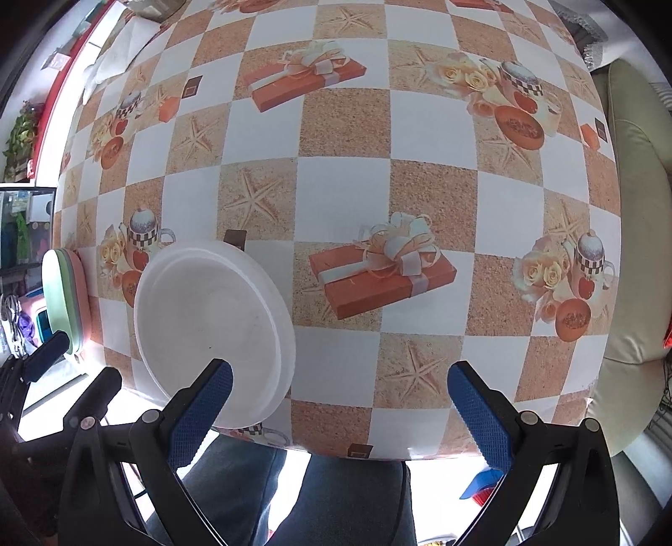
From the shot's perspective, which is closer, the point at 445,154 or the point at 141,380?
the point at 445,154

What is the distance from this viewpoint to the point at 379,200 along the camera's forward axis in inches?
8.33

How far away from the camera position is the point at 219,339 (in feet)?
0.769

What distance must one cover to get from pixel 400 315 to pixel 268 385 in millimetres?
128

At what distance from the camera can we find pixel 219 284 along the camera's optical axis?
0.732 feet

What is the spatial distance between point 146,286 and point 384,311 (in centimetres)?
21.5

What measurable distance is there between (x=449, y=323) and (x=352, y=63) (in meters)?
0.273

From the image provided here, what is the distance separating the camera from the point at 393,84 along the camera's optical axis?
0.625 ft

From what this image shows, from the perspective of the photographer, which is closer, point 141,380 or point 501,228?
point 501,228

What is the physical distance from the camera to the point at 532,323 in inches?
8.20

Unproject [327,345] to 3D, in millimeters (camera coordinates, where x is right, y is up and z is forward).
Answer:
(-8, -57, 236)

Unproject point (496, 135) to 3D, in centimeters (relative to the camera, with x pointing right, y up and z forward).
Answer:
(15.5, 14.3, 18.5)

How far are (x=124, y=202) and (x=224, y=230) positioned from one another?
17.6 centimetres

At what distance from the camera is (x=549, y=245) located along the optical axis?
19.4 cm

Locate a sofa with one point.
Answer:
(630, 209)

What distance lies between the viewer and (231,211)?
228 millimetres

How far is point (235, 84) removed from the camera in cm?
20.6
